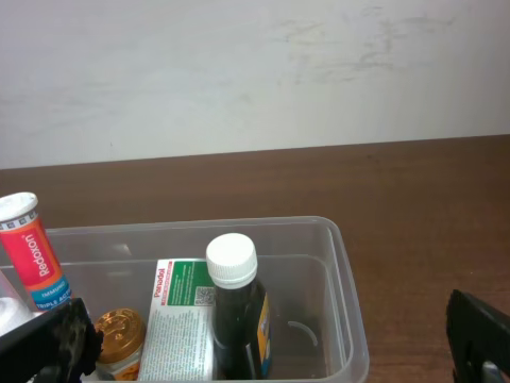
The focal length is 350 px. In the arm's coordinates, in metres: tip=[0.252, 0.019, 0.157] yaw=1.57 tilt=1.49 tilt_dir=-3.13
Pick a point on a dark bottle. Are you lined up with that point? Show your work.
Dark bottle: at (241, 331)
Spot straight below the gripper: below the picture
Offset right in the picture: about -0.019 m
Offset up in the picture: about 0.082 m
Picture right, in the arm's axes = (cos(yaw), sin(yaw)) = (cos(1.57), sin(1.57)) = (0.001, 1.000)
Picture up, in the arm's axes = (-sin(yaw), cos(yaw)) = (-1.000, 0.001)
Move = offset right * picture right + offset up * picture up = -0.019 * (0.001, 1.000) + 0.082 * (-1.000, 0.001) = (-0.082, -0.019) m
New position = tip + move = (0.252, 0.019) + (-0.082, -0.019) = (0.170, 0.000) m
Distance to move = sqrt((-0.082)^2 + (-0.019)^2) = 0.084 m
Lined up (within 0.02 m)? 0.084 >= 0.02, so no
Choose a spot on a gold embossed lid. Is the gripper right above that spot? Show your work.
Gold embossed lid: at (121, 325)
Spot straight below the gripper: below the picture
Offset right in the picture: about -0.107 m
Offset up in the picture: about 0.099 m
Picture right, in the arm's axes = (cos(yaw), sin(yaw)) = (cos(1.57), sin(1.57)) = (0.001, 1.000)
Picture up, in the arm's axes = (-sin(yaw), cos(yaw)) = (-1.000, 0.001)
Move = offset right * picture right + offset up * picture up = -0.107 * (0.001, 1.000) + 0.099 * (-1.000, 0.001) = (-0.099, -0.107) m
New position = tip + move = (0.252, 0.019) + (-0.099, -0.107) = (0.153, -0.088) m
Distance to move = sqrt((-0.099)^2 + (-0.107)^2) = 0.146 m
Lined up (within 0.02 m)? 0.146 >= 0.02, so no
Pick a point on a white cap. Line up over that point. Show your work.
White cap: at (232, 255)
Spot straight below the gripper: below the picture
Offset right in the picture: about -0.019 m
Offset up in the picture: about 0.094 m
Picture right, in the arm's axes = (cos(yaw), sin(yaw)) = (cos(1.57), sin(1.57)) = (0.001, 1.000)
Picture up, in the arm's axes = (-sin(yaw), cos(yaw)) = (-1.000, 0.001)
Move = offset right * picture right + offset up * picture up = -0.019 * (0.001, 1.000) + 0.094 * (-1.000, 0.001) = (-0.094, -0.019) m
New position = tip + move = (0.252, 0.019) + (-0.094, -0.019) = (0.158, 0.000) m
Distance to move = sqrt((-0.094)^2 + (-0.019)^2) = 0.096 m
Lined up already (within 0.02 m)? 0.096 >= 0.02, so no
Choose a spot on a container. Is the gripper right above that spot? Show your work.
Container: at (109, 255)
Spot straight below the gripper: below the picture
Offset right in the picture: about -0.143 m
Offset up in the picture: about 0.175 m
Picture right, in the arm's axes = (cos(yaw), sin(yaw)) = (cos(1.57), sin(1.57)) = (0.001, 1.000)
Picture up, in the arm's axes = (-sin(yaw), cos(yaw)) = (-1.000, 0.001)
Move = offset right * picture right + offset up * picture up = -0.143 * (0.001, 1.000) + 0.175 * (-1.000, 0.001) = (-0.175, -0.143) m
New position = tip + move = (0.252, 0.019) + (-0.175, -0.143) = (0.077, -0.124) m
Distance to move = sqrt((-0.175)^2 + (-0.143)^2) = 0.226 m
Lined up (within 0.02 m)? 0.226 >= 0.02, so no
